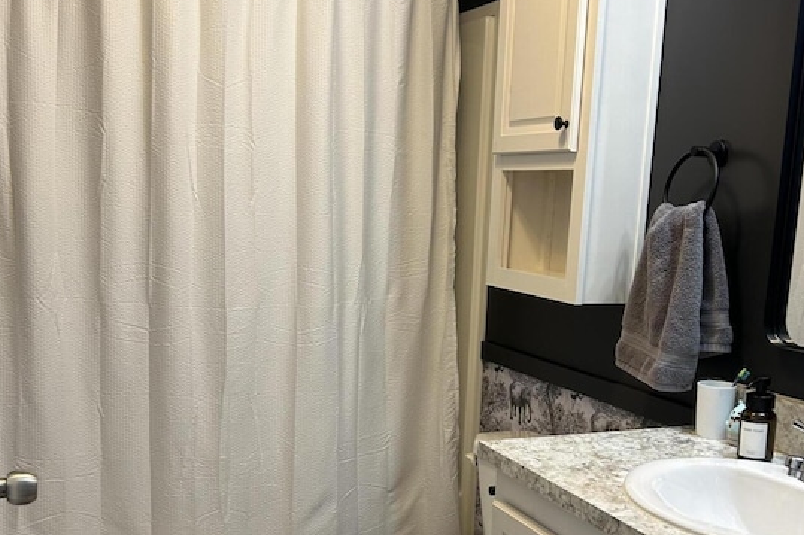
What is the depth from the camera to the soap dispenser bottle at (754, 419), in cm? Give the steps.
Edges: (761, 378), (754, 461)
Physical span across the view: about 15.6 cm
Span in pixels = sqrt((761 - 754)^2 + (461 - 378)^2) = 83 px
Focal length: about 980 px
Distance = focal length * physical span / span in pixels = 980 * 15.6 / 83 = 184.2 cm
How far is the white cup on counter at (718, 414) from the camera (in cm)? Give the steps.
Edges: (715, 380), (715, 441)
Physical span across the view: about 12.4 cm
Span in pixels = 441 - 380 = 61 px
Distance = focal length * physical span / span in pixels = 980 * 12.4 / 61 = 199.2 cm
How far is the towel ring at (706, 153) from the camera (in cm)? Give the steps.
Edges: (663, 203), (727, 143)
Physical span across the view: about 18.0 cm
Span in pixels = sqrt((727 - 663)^2 + (203 - 143)^2) = 88 px
Distance = focal length * physical span / span in pixels = 980 * 18.0 / 88 = 200.5 cm
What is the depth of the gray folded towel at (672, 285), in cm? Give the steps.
Edges: (702, 201), (658, 392)
Physical span across the view: about 39.7 cm
Span in pixels = sqrt((702 - 658)^2 + (392 - 201)^2) = 196 px
Distance = focal length * physical span / span in pixels = 980 * 39.7 / 196 = 198.5 cm
